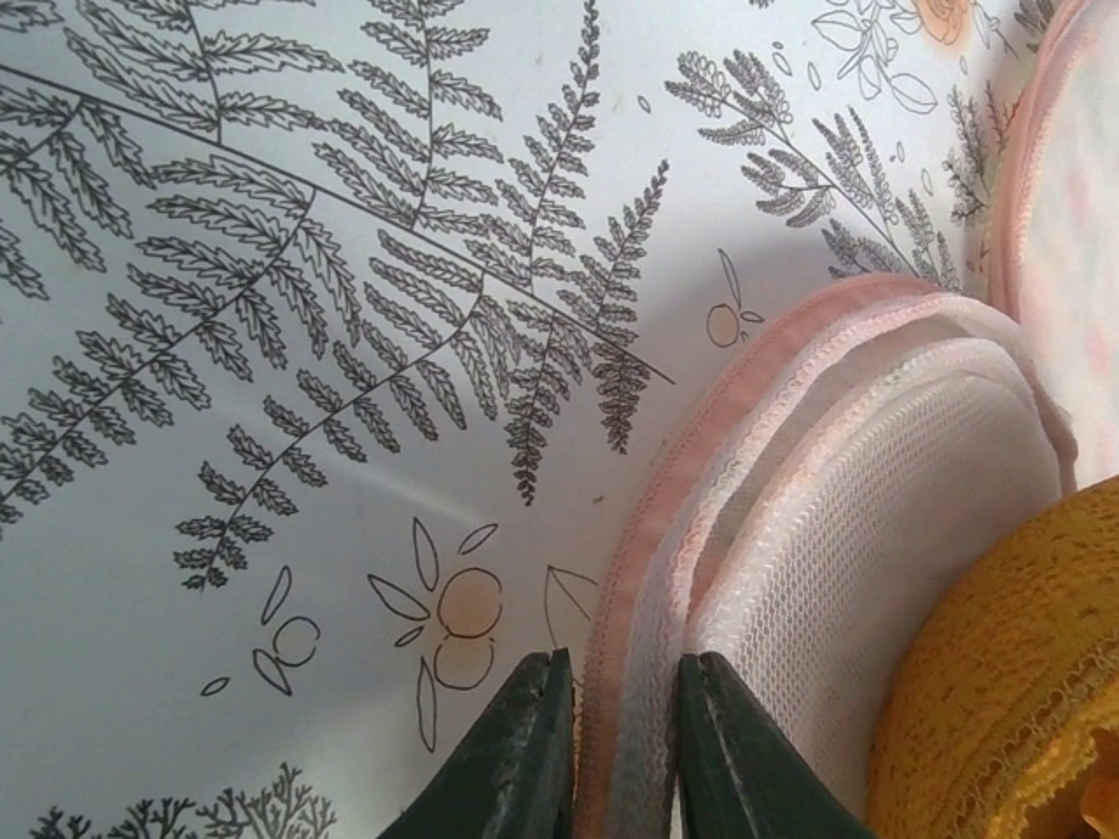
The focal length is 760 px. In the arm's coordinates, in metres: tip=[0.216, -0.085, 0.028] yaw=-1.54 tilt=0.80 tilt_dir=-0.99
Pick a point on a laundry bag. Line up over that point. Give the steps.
Laundry bag: pixel (1109, 257)
Where the gripper would land: (608, 683)
Offset right in the image ≈ 0.239 m
Offset up in the image ≈ 0.079 m
Image right, in the arm's axes = (cos(yaw), sin(yaw)) = (cos(-1.54), sin(-1.54)) = (0.031, -1.000)
Image up, in the arm's axes = (-sin(yaw), cos(yaw)) = (1.000, 0.031)
Move = offset right × image right + offset up × image up = 0.239 × (0.031, -1.000) + 0.079 × (1.000, 0.031) = (0.086, -0.237) m
New position = tip + move = (0.216, -0.085) + (0.086, -0.237) = (0.302, -0.322) m
Distance to move = √(0.086² + (-0.237)²) = 0.252 m
Lined up before moving (within 0.02 m)? 0.252 ≥ 0.02, so no
